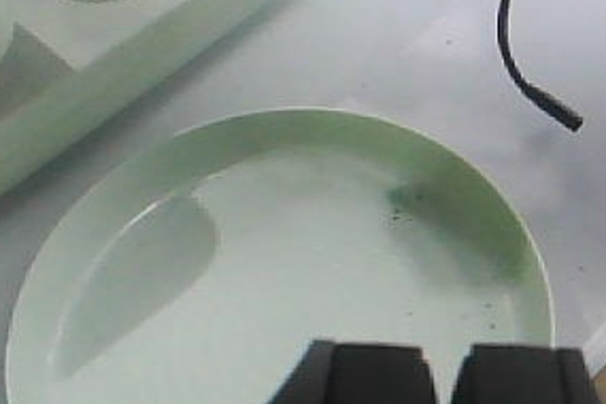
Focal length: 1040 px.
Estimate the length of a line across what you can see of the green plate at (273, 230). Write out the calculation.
Physical size ~ 18.1 cm
Opposite edges: (10, 392), (498, 194)
Size in pixels = sqrt((498 - 10)**2 + (392 - 194)**2) = 527 px
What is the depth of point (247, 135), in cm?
41.1
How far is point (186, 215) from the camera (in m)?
0.400
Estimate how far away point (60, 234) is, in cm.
37.5
